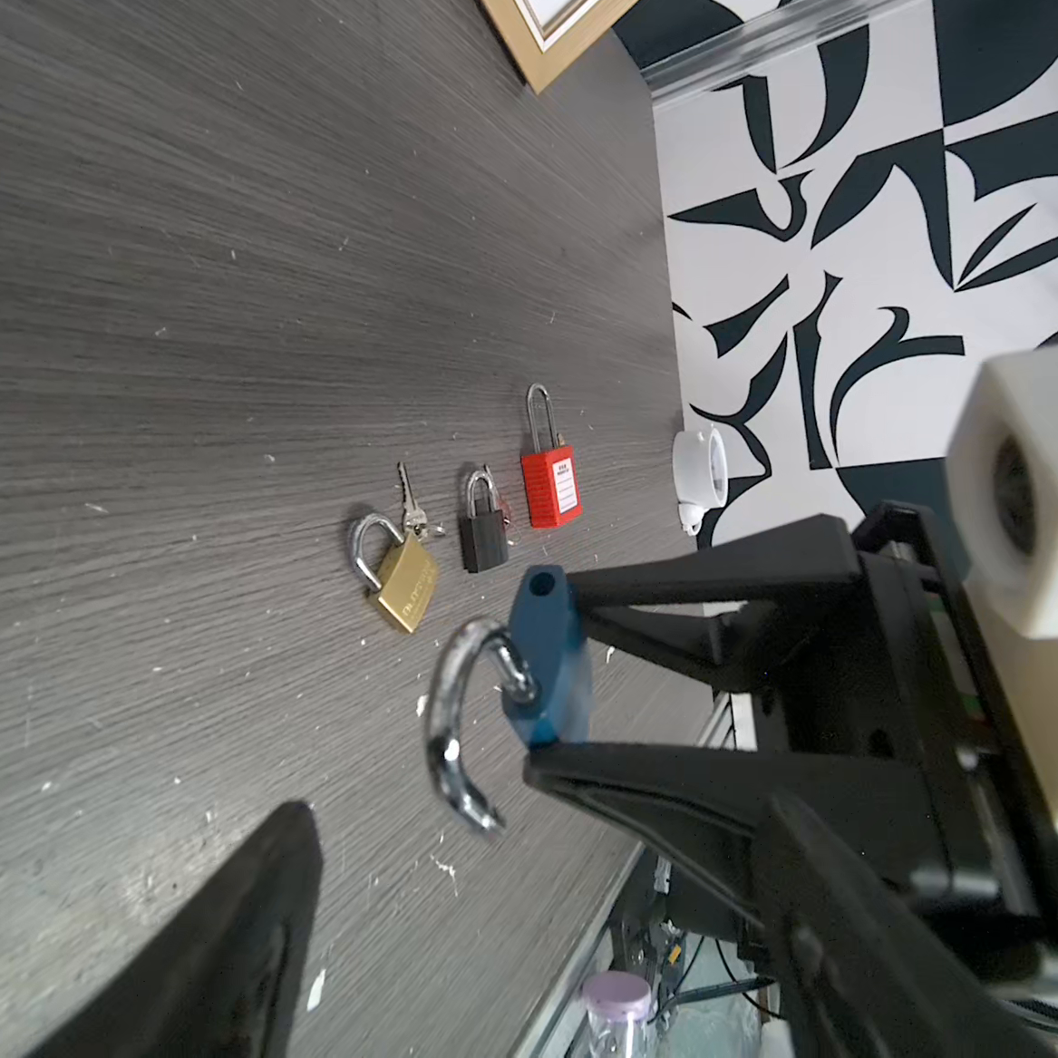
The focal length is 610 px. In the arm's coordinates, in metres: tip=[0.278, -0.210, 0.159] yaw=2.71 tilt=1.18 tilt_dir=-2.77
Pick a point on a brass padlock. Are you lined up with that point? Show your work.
Brass padlock: at (404, 579)
Spot straight below the gripper: (62, 767)
Offset right in the picture ~ 0.121 m
Offset up in the picture ~ 0.060 m
Picture right, in the arm's axes = (cos(yaw), sin(yaw)) = (cos(2.71), sin(2.71)) = (-0.908, 0.418)
Picture up, in the arm's axes = (-sin(yaw), cos(yaw)) = (-0.418, -0.908)
Move = offset right * picture right + offset up * picture up = 0.121 * (-0.908, 0.418) + 0.060 * (-0.418, -0.908) = (-0.135, -0.004) m
Goal = tip + move = (0.278, -0.210) + (-0.135, -0.004) = (0.143, -0.214) m
Distance to move = sqrt((-0.135)**2 + (-0.004)**2) = 0.135 m
Lined up (within 0.02 m)? 0.135 >= 0.02, so no
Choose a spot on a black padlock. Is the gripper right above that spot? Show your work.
Black padlock: at (483, 523)
Spot straight below the gripper: (62, 767)
Offset right in the picture ~ 0.179 m
Offset up in the picture ~ 0.094 m
Picture right, in the arm's axes = (cos(yaw), sin(yaw)) = (cos(2.71), sin(2.71)) = (-0.908, 0.418)
Picture up, in the arm's axes = (-sin(yaw), cos(yaw)) = (-0.418, -0.908)
Move = offset right * picture right + offset up * picture up = 0.179 * (-0.908, 0.418) + 0.094 * (-0.418, -0.908) = (-0.202, -0.011) m
Goal = tip + move = (0.278, -0.210) + (-0.202, -0.011) = (0.076, -0.221) m
Distance to move = sqrt((-0.202)**2 + (-0.011)**2) = 0.202 m
Lined up (within 0.02 m)? 0.202 >= 0.02, so no
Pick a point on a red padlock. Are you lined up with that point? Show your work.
Red padlock: at (549, 466)
Spot straight below the gripper: (62, 767)
Offset right in the picture ~ 0.236 m
Offset up in the picture ~ 0.138 m
Picture right, in the arm's axes = (cos(yaw), sin(yaw)) = (cos(2.71), sin(2.71)) = (-0.908, 0.418)
Picture up, in the arm's axes = (-sin(yaw), cos(yaw)) = (-0.418, -0.908)
Move = offset right * picture right + offset up * picture up = 0.236 * (-0.908, 0.418) + 0.138 * (-0.418, -0.908) = (-0.272, -0.027) m
Goal = tip + move = (0.278, -0.210) + (-0.272, -0.027) = (0.006, -0.237) m
Distance to move = sqrt((-0.272)**2 + (-0.027)**2) = 0.273 m
Lined up (within 0.02 m)? 0.273 >= 0.02, so no
